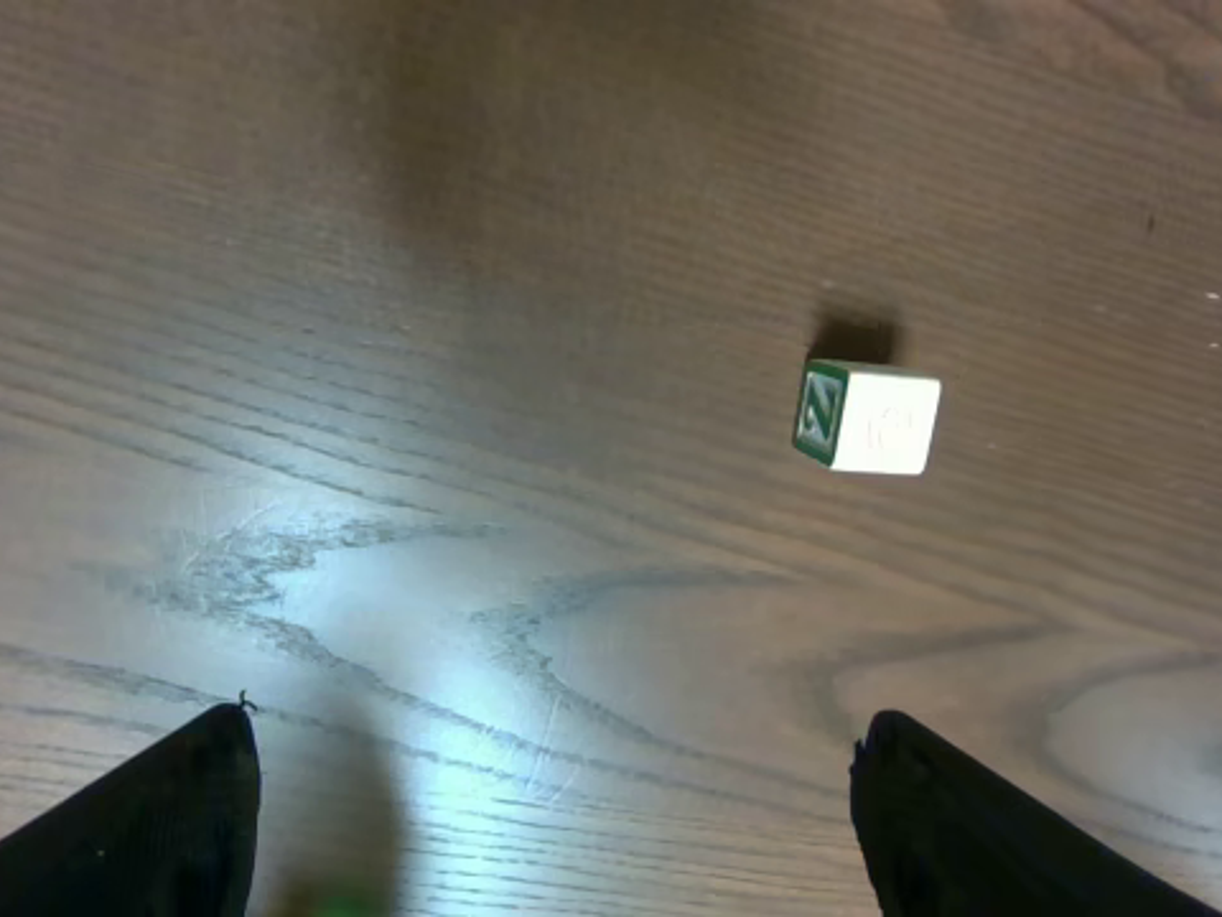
[INFO] the whitish block at (866,411) depth estimate: 240 mm
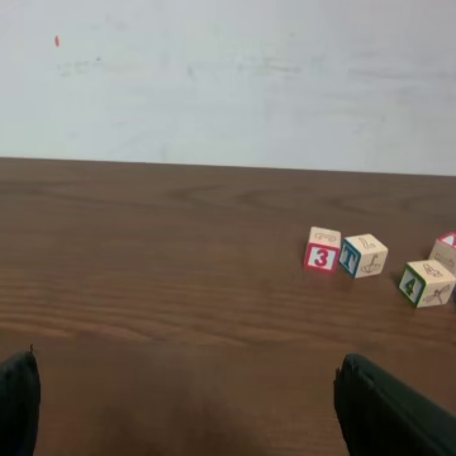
[INFO] the red-faced cube at (326,238) depth estimate: 397 mm
